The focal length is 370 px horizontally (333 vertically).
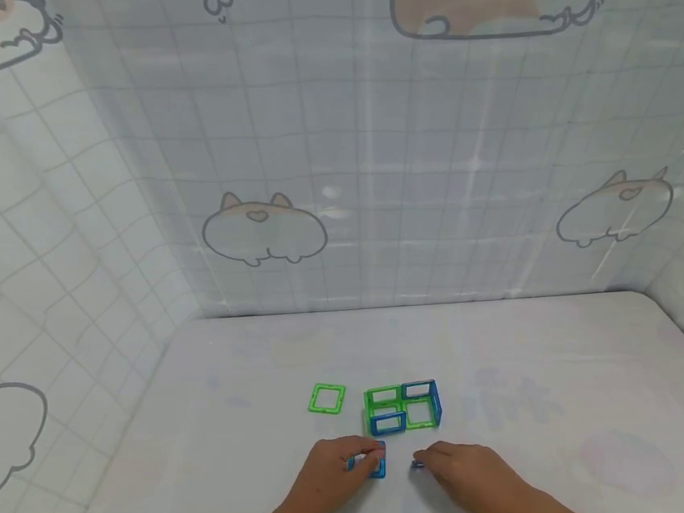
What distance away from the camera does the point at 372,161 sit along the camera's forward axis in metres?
0.54

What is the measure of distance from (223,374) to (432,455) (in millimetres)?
409

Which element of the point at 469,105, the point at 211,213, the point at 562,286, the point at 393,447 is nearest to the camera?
the point at 469,105

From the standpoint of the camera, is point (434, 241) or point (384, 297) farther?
point (384, 297)

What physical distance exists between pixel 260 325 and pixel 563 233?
2.062ft

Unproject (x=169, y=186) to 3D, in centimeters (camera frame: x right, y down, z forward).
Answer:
(-26.4, -12.0, 60.1)

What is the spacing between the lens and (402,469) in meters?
0.54

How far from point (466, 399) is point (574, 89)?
54.0 centimetres

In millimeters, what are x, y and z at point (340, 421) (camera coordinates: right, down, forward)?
(-2, 295, 602)

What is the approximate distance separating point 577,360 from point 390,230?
42.8 cm

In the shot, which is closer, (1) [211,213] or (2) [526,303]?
(1) [211,213]

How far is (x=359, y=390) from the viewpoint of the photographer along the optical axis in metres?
0.64

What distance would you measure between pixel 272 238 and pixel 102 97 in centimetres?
30.4

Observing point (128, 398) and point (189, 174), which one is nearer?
point (189, 174)

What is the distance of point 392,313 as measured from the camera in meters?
0.79

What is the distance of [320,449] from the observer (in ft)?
1.57

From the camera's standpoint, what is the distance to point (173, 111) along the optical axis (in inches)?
20.05

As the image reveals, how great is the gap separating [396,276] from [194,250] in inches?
14.78

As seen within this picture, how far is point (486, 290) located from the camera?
2.469 feet

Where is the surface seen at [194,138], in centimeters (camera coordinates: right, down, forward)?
(-20.0, -17.9, 53.1)

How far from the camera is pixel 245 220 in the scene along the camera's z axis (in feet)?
2.06

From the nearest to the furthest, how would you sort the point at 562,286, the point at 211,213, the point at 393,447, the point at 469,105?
the point at 469,105 → the point at 393,447 → the point at 211,213 → the point at 562,286

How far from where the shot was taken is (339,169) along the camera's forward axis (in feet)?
1.81
